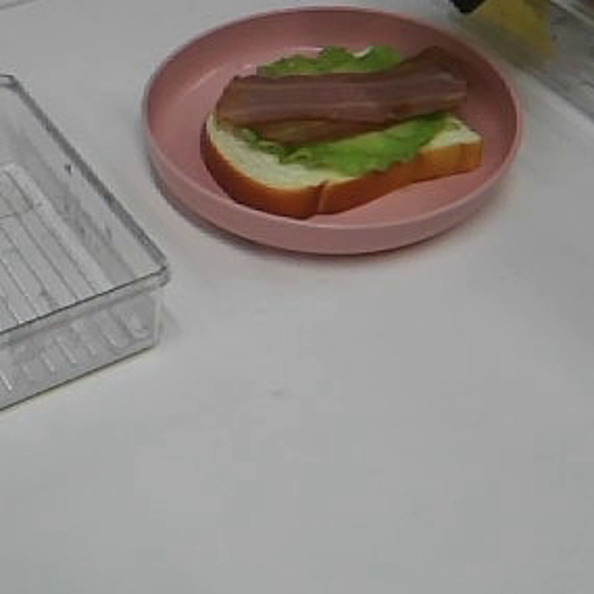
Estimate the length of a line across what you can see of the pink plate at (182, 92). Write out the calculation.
Actual size ≈ 20.4 cm
Opposite edges: (146, 130), (520, 130)
Size in the image = 520 - 146 = 374 px
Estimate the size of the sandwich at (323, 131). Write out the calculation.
Actual size ≈ 14.7 cm
Opposite edges: (204, 163), (466, 93)
Size in the image = √((466 - 204)² + (163 - 93)²) = 271 px
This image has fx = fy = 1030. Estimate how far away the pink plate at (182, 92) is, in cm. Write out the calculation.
Distance from the camera = focal length × actual size / size in the image = 1030 × 20.4 / 374 = 56.2 cm
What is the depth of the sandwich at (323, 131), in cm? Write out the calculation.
Distance from the camera = focal length × actual size / size in the image = 1030 × 14.7 / 271 = 55.9 cm
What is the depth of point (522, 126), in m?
0.555
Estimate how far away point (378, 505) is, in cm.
43.4
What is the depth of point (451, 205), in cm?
52.2
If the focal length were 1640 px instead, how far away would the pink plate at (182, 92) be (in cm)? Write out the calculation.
Distance from the camera = focal length × actual size / size in the image = 1640 × 20.4 / 374 = 89.5 cm
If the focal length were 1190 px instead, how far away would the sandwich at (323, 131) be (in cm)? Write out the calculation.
Distance from the camera = focal length × actual size / size in the image = 1190 × 14.7 / 271 = 64.5 cm
